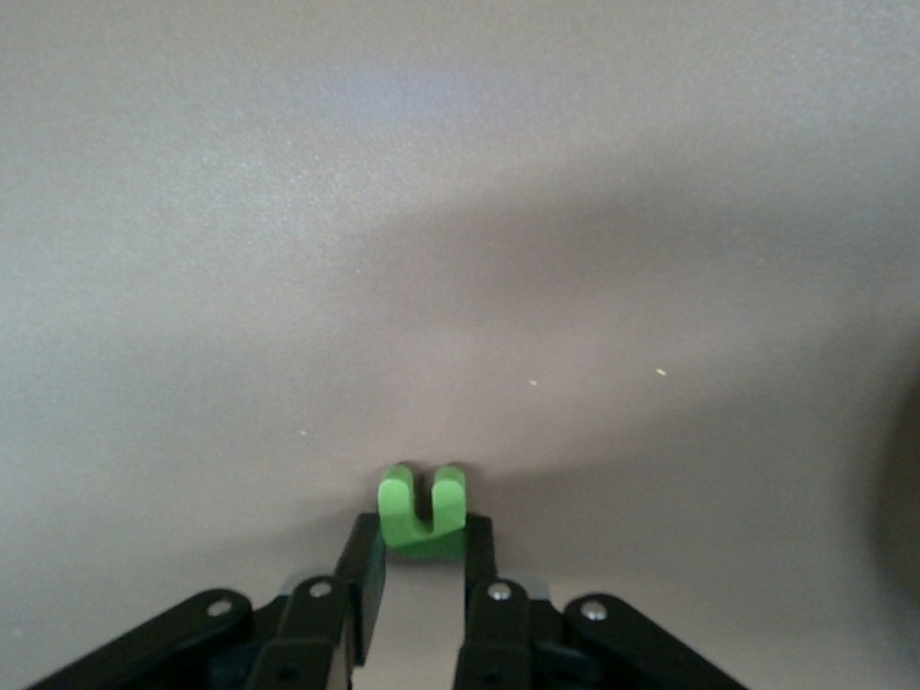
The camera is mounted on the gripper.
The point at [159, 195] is 0.0cm above the table.
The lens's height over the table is 14.5cm.
